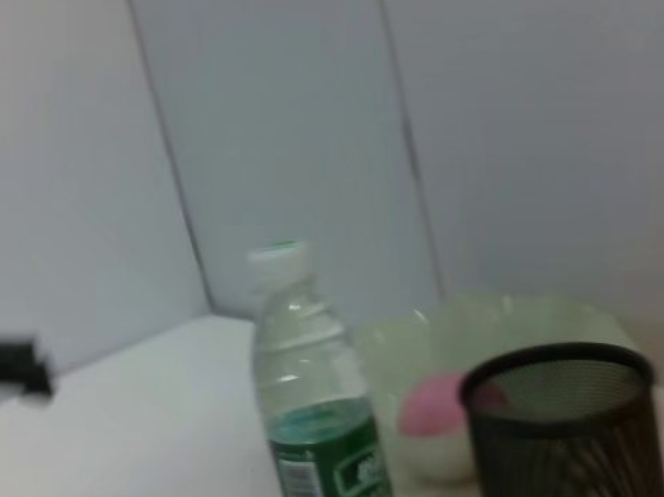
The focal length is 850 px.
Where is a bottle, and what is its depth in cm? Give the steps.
Pixel: (313, 401)
Edges: (264, 423), (369, 397)
Size in pixels = √((369 - 264)² + (423 - 397)²) = 108 px
Actual size ≈ 5.6 cm
Depth = focal length · actual size / size in pixels = 850 · 5.6 / 108 = 44.1 cm
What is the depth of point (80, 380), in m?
0.90
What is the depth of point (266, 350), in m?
0.43
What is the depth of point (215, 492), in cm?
57.5
